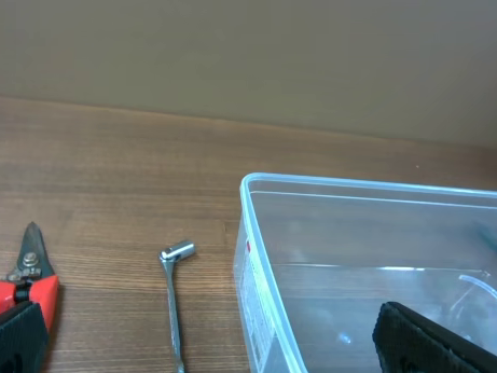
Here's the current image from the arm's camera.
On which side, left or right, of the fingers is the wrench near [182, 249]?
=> left
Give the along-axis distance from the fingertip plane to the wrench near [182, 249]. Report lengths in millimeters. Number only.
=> 201
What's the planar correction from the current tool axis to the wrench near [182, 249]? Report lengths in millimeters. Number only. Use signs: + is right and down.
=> -28, 117
